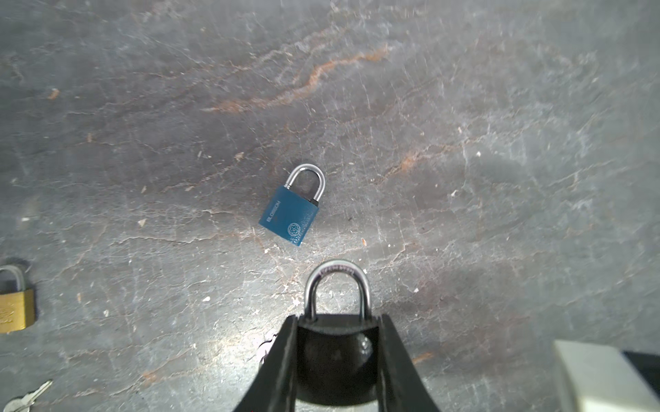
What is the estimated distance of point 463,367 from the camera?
0.22 metres

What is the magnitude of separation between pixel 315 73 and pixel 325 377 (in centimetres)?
21.1

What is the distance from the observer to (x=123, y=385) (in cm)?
17.5

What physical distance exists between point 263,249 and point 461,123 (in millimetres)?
223

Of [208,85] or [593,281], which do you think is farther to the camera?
[593,281]

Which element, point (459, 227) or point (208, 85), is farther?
point (459, 227)

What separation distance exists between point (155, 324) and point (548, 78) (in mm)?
440

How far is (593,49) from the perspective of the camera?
26.5 centimetres

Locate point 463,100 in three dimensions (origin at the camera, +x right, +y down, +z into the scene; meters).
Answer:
(0.131, -0.094, 0.234)

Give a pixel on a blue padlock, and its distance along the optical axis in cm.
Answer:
(290,214), 18.7 cm

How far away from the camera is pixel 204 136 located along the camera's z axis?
193 millimetres

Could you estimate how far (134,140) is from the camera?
0.18 metres

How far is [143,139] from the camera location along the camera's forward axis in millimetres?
185

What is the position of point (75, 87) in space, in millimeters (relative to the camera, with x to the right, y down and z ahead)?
(-202, -81, 179)

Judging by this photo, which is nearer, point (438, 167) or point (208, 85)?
point (208, 85)

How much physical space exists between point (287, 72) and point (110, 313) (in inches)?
9.06

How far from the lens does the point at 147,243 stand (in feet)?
0.60

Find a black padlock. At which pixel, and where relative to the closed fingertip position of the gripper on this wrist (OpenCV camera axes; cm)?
(336, 357), offset (0.1, -0.1, -1.6)

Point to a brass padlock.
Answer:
(14, 307)

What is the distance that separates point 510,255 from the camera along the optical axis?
9.23 inches
